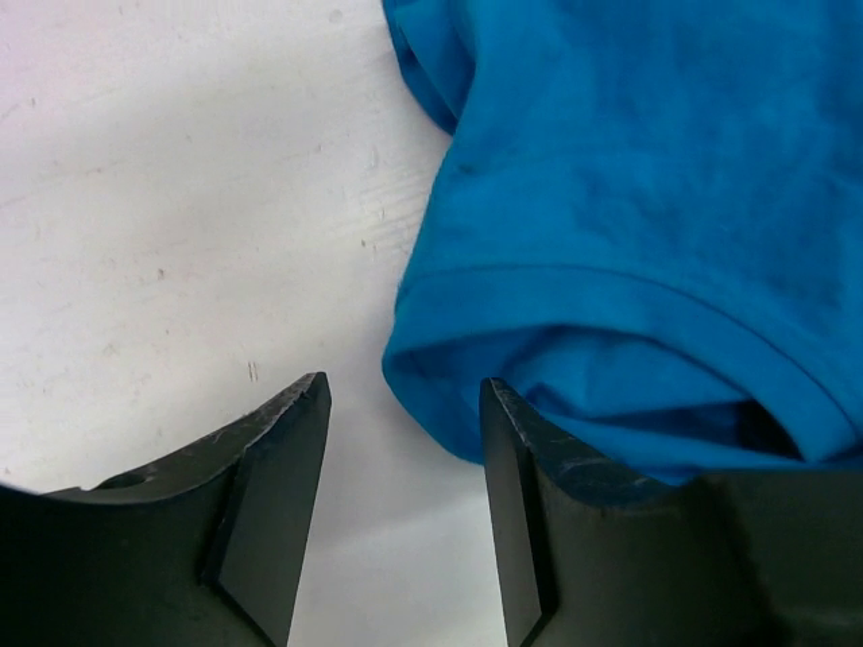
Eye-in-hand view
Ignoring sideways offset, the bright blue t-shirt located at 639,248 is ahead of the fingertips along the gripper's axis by 3cm.
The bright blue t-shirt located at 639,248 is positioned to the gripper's right.
